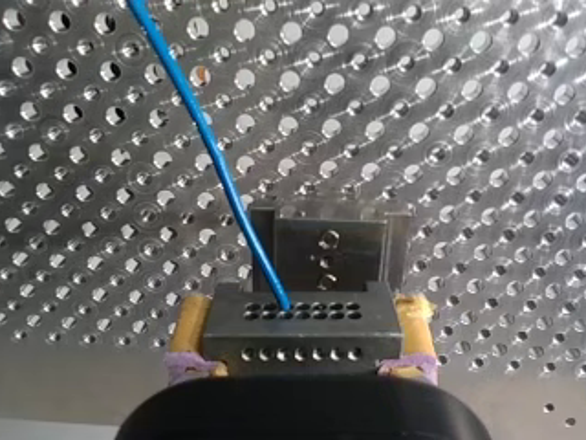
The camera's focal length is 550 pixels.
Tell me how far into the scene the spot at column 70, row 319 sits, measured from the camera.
12.4 in
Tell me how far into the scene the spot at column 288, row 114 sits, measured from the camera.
10.0 in
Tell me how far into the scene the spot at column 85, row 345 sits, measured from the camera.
12.5 in
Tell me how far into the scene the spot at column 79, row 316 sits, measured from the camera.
12.2 in
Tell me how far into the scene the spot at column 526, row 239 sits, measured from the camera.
10.8 in
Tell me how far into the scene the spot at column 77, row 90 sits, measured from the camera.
10.0 in
